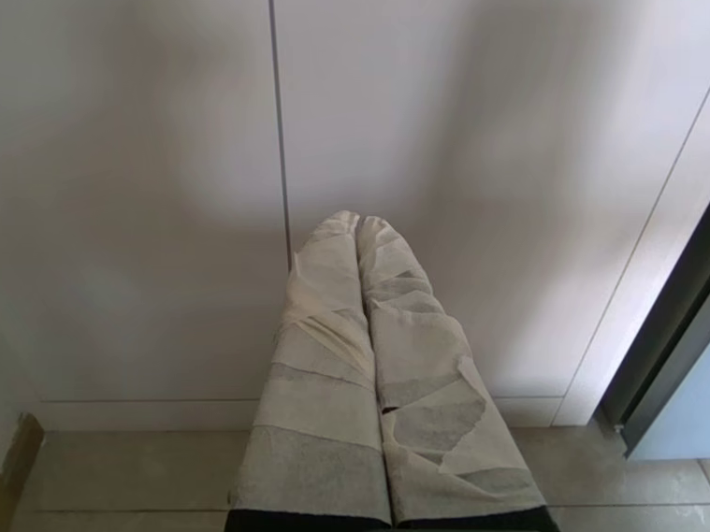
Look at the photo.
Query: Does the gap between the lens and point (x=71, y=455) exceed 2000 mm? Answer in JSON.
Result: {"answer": false}
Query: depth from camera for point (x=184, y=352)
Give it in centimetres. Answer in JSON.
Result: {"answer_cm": 94.0}
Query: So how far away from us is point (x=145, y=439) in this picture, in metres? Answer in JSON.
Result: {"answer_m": 1.088}
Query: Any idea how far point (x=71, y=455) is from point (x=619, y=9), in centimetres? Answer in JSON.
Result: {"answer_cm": 106.1}
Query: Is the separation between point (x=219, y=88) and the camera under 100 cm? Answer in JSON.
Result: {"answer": true}
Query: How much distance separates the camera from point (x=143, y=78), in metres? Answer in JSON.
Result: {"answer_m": 0.609}
